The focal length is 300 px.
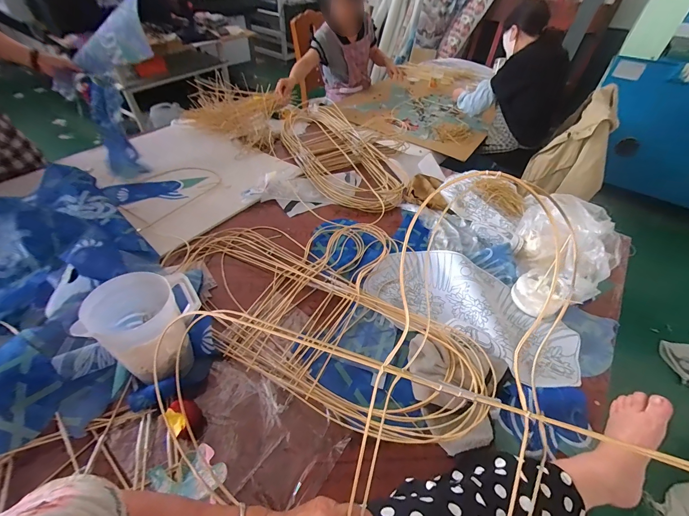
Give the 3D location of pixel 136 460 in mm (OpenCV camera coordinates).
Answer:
(-363, 355, 527)

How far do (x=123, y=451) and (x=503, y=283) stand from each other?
0.91 metres

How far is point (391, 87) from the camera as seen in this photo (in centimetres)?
195.0

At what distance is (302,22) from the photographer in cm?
187.4

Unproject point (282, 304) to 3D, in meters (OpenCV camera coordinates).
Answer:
(-0.151, 0.114, 0.732)

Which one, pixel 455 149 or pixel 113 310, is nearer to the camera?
pixel 113 310

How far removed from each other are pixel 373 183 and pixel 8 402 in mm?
1062

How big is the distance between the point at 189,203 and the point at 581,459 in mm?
1211

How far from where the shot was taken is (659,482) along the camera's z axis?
3.511 feet

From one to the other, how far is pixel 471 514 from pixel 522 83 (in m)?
1.67

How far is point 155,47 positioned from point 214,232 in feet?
5.87

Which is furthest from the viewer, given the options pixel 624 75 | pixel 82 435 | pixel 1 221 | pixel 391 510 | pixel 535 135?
pixel 624 75

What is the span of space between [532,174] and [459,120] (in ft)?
1.61

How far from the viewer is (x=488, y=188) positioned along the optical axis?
3.363 ft

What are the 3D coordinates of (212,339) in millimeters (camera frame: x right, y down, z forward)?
(-285, 175, 651)

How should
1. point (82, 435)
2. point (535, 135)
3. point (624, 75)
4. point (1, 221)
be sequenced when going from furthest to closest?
point (624, 75), point (535, 135), point (1, 221), point (82, 435)

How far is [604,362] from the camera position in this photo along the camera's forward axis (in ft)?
2.21

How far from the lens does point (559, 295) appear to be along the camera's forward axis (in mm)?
749

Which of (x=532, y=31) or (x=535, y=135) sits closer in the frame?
(x=532, y=31)

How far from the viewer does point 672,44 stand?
1646mm

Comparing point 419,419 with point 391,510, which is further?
point 419,419

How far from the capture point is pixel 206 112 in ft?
4.53

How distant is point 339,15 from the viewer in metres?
1.61
